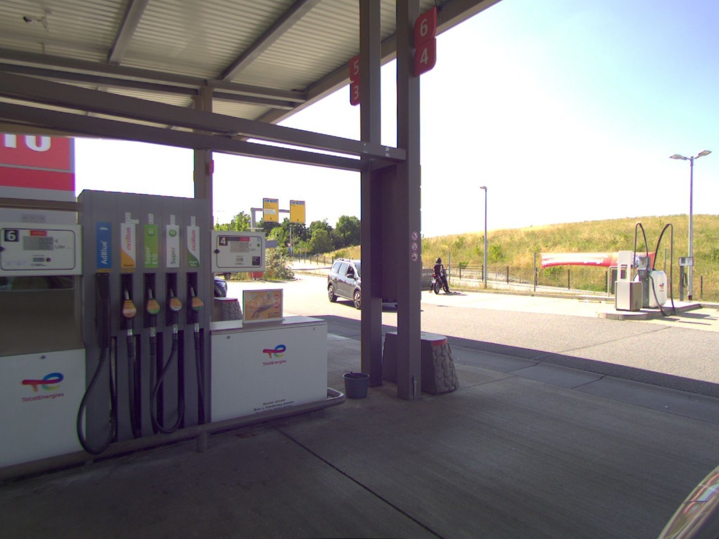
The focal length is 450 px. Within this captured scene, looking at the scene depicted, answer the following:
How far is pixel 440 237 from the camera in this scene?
62.6 meters

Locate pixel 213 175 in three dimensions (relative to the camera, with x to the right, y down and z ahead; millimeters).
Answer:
(-3466, -2147, 10562)

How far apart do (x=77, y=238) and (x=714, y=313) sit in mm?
15753

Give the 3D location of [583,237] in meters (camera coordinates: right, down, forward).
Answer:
(23.88, -3.29, 47.87)

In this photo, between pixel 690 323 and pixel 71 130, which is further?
pixel 690 323

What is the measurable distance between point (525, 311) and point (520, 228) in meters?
48.7

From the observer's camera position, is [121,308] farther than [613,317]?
No

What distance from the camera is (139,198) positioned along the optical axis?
350cm

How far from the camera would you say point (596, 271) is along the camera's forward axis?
38.2 metres

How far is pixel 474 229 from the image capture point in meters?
64.3

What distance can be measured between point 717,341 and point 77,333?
10.7m

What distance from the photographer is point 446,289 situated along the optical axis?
22459 millimetres

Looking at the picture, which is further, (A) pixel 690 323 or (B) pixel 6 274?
(A) pixel 690 323

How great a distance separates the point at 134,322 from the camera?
339cm

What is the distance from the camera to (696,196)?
51.5 ft

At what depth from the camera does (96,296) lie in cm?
332

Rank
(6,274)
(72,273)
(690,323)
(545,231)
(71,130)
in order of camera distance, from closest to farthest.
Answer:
(6,274) → (72,273) → (71,130) → (690,323) → (545,231)

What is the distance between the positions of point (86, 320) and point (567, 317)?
466 inches

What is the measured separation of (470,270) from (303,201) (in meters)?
27.1

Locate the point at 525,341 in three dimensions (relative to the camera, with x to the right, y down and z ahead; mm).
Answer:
(3210, 1339, 8652)

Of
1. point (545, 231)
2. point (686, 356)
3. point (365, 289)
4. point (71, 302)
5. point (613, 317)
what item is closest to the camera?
point (71, 302)

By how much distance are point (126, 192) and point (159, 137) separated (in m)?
0.85

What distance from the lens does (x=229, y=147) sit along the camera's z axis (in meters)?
4.43
